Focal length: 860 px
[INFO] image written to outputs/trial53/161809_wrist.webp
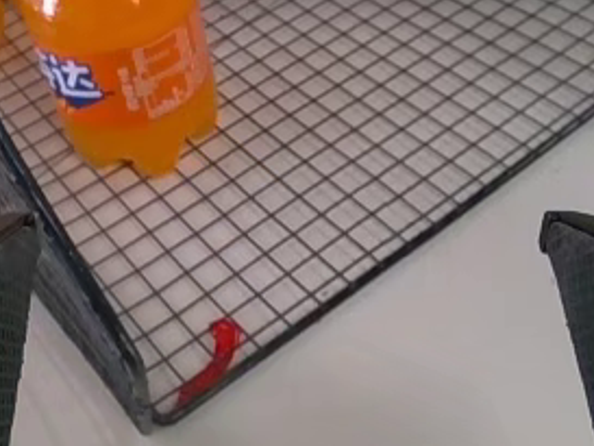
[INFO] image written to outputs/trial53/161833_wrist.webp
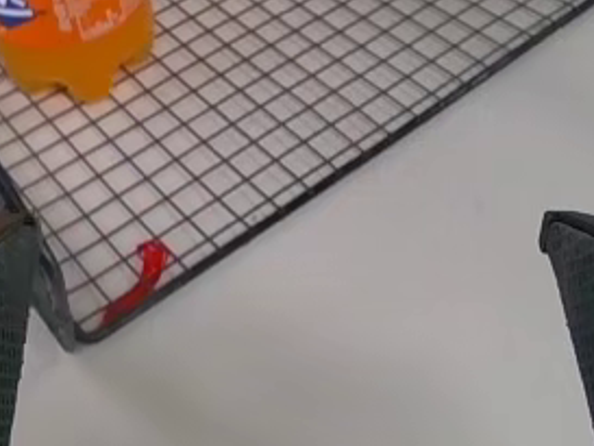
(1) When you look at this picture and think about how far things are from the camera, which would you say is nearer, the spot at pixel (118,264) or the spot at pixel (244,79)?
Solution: the spot at pixel (118,264)
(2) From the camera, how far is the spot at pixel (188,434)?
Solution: 9.1 in
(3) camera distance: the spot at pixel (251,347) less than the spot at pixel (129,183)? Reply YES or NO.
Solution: YES
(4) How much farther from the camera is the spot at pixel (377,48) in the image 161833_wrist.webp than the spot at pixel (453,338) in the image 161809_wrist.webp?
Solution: 2.4 in
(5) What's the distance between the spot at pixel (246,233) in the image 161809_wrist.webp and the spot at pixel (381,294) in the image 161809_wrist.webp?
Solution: 2.1 in
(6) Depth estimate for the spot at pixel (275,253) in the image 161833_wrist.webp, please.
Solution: 10.6 in
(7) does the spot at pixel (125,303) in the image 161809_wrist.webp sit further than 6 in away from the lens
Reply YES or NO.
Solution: YES
